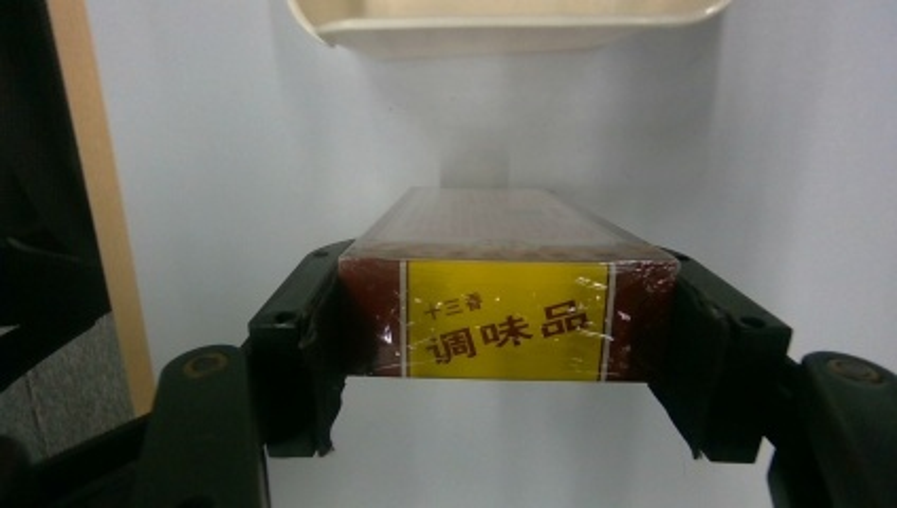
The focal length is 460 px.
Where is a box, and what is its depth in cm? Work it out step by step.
Position in the image: (506, 291)
Endpoints: (341, 280), (671, 288)
Apparent size = √((671 − 341)² + (288 − 280)²) = 330 px
Real size ≈ 5.2 cm
Distance = focal length × real size / apparent size = 460 × 5.2 / 330 = 7.2 cm
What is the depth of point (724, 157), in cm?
22.0
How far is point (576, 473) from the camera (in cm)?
26.8
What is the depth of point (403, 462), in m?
0.271
